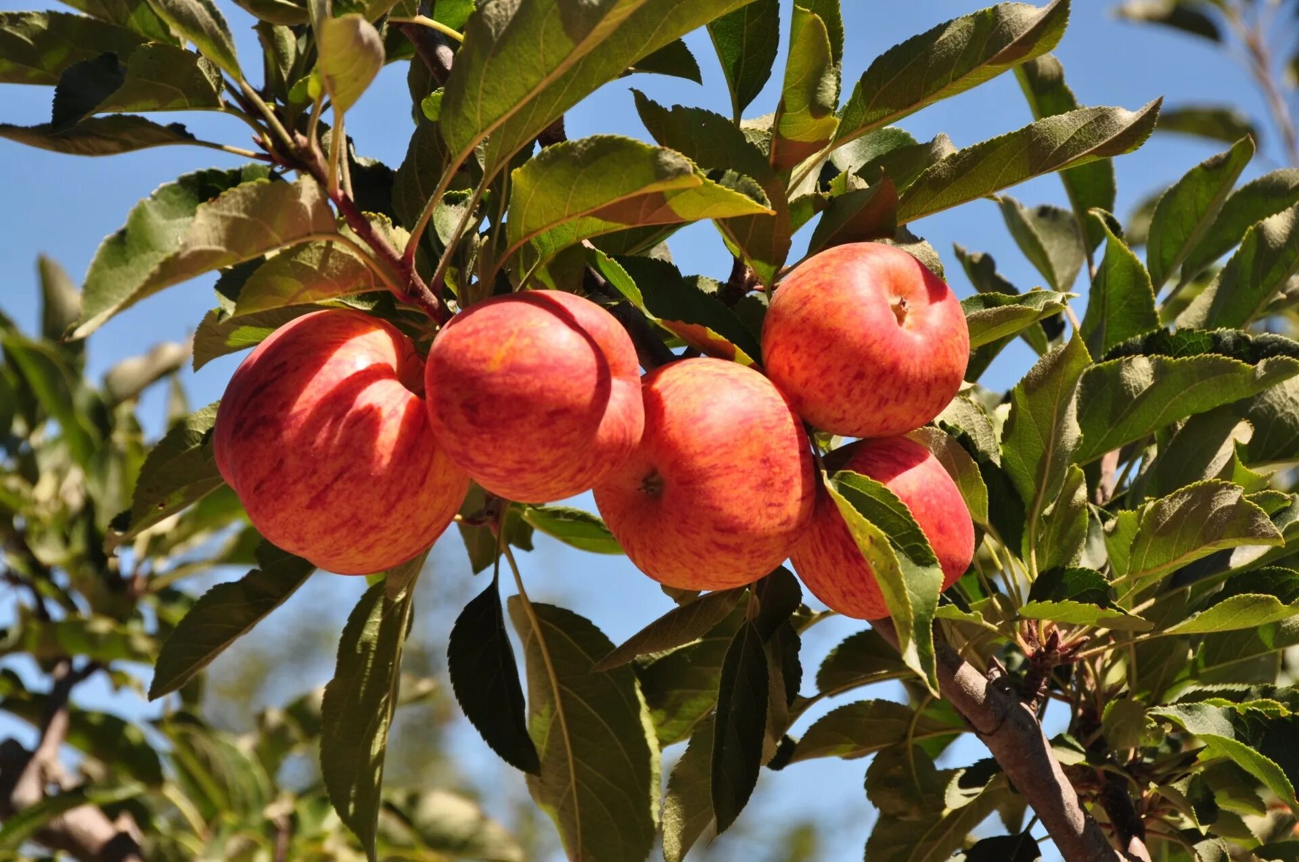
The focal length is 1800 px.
Q: The ripe red apple at (338, 444): how wide?
A: ~0.072 m
Q: In the real world, how long is the apple cluster at (613, 430)?
A: ~0.202 m
Q: The ripe red apple at (338, 444) — depth?
A: ~0.483 m
